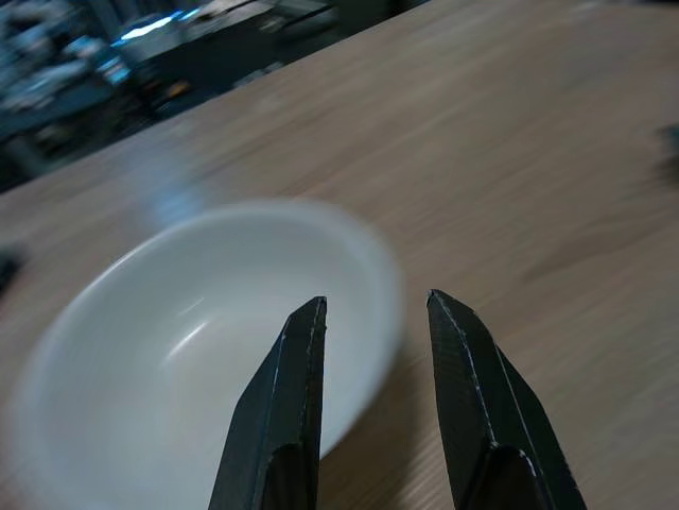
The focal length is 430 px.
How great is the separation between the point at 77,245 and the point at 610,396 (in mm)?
396

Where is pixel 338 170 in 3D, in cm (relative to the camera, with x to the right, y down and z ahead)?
(-0.7, -7.3, 36.4)

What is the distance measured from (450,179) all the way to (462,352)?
254mm

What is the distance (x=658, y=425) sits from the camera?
0.169 metres

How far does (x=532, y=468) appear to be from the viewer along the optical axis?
0.062m

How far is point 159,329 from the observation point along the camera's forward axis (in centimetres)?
24.0

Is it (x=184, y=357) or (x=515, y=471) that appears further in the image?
(x=184, y=357)

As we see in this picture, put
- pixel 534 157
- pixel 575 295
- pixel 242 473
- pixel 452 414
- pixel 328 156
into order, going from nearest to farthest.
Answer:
pixel 242 473
pixel 452 414
pixel 575 295
pixel 534 157
pixel 328 156

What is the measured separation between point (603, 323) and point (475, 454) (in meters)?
0.168

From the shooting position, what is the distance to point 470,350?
3.18 inches

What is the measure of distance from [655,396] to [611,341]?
28mm

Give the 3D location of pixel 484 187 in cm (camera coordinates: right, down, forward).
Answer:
(9.4, -4.8, 30.1)

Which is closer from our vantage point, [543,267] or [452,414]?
[452,414]

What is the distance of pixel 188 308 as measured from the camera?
251 mm

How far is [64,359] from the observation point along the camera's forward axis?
0.202 metres

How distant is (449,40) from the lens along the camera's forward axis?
0.492m

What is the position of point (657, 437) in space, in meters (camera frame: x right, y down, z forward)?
(0.116, 0.067, 0.166)

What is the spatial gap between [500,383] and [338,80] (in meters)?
0.476

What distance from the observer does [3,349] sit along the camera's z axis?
0.985 feet

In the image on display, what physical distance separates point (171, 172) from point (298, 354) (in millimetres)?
398

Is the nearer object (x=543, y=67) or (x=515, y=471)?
(x=515, y=471)

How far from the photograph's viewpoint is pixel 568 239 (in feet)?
0.819

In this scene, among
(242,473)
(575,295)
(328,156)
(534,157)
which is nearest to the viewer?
(242,473)
